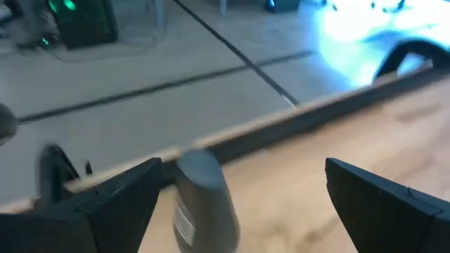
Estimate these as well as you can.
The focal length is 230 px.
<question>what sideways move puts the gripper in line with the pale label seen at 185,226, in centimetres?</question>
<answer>3.0cm left</answer>
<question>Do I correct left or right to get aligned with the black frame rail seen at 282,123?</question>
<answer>right</answer>
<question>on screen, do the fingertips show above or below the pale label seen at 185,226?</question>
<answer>above</answer>
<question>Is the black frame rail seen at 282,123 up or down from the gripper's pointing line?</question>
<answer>down</answer>
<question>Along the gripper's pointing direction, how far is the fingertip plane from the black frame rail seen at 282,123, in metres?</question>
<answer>approximately 0.165m</answer>
